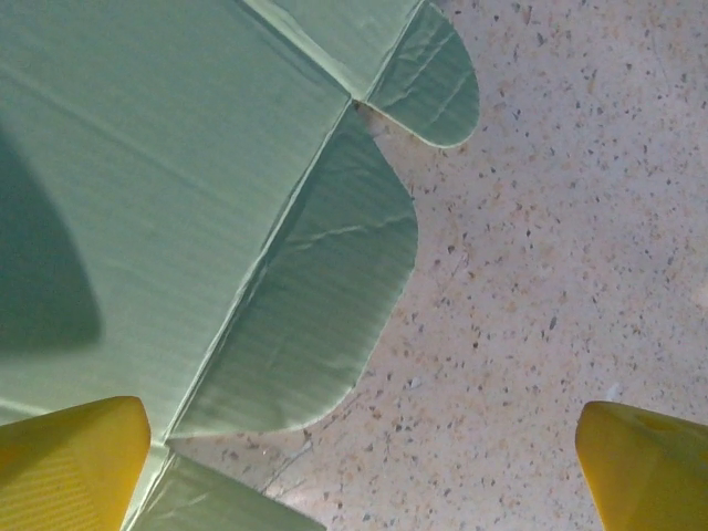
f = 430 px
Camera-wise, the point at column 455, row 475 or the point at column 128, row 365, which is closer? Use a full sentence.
Measured from the camera, the closer of the point at column 455, row 475 and the point at column 128, row 365 is the point at column 128, row 365.
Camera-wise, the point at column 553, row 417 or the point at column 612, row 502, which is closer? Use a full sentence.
Measured from the camera, the closer of the point at column 553, row 417 and the point at column 612, row 502 is the point at column 612, row 502.
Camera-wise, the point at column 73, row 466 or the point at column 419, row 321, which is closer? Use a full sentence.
Measured from the camera, the closer of the point at column 73, row 466 and the point at column 419, row 321 is the point at column 73, row 466.
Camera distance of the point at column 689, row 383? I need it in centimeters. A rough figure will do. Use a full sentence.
The camera sees the point at column 689, row 383 at a depth of 24 cm.
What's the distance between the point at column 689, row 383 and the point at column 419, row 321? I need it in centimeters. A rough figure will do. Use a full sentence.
The actual distance between the point at column 689, row 383 and the point at column 419, row 321 is close to 20 cm.
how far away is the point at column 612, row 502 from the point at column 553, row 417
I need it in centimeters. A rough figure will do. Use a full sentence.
Taking depth into account, the point at column 553, row 417 and the point at column 612, row 502 are 11 cm apart.
